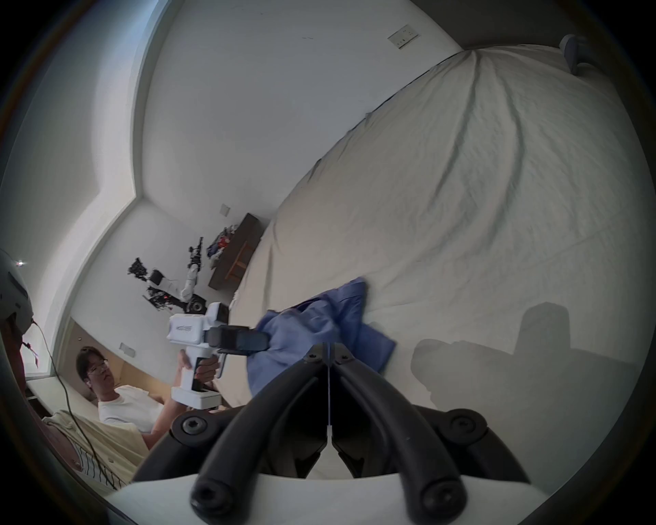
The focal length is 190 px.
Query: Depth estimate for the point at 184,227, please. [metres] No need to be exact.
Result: 2.17 metres
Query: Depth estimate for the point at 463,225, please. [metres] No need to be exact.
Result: 0.18 metres
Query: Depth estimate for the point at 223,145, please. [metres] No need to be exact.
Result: 1.27 metres
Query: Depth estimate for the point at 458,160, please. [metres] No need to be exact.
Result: 0.23 metres
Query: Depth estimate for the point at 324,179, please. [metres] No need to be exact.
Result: 0.84 metres
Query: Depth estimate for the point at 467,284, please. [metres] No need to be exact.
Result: 0.15 metres
